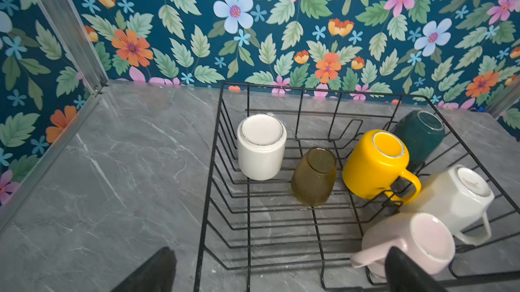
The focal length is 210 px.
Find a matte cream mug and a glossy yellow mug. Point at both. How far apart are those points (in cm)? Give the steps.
Matte cream mug: pixel (260, 146), depth: about 33.2 cm
Glossy yellow mug: pixel (375, 163), depth: about 33.1 cm
Offset across the image: about 18.1 cm
Depth offset = 33.2 - 33.1 = 0.1 cm
Straight-line distance = sqrt(offset across the image^2 + depth offset^2) = sqrt(18.1^2 + 0.1^2) = 18.1 cm
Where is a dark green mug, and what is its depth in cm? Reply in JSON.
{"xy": [417, 133], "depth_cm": 37.4}
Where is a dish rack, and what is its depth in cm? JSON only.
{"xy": [272, 218], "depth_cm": 36.4}
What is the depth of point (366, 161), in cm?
34.2
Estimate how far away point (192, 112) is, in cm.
50.4
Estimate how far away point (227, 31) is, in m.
0.504
